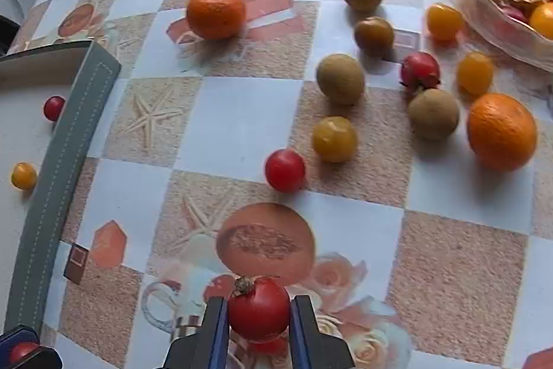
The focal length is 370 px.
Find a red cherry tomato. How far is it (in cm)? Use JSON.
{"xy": [257, 308], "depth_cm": 11.5}
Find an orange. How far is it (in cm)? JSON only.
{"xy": [501, 126], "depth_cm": 12.6}
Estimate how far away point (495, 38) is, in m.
0.141
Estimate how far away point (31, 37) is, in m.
0.330
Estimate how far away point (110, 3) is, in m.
0.283
